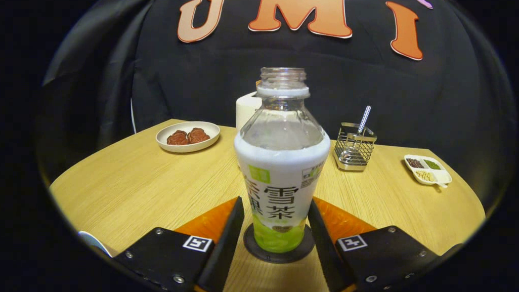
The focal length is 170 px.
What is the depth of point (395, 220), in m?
0.17
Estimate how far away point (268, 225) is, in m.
0.11
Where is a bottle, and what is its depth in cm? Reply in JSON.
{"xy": [282, 142], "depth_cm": 7.9}
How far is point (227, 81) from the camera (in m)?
0.55
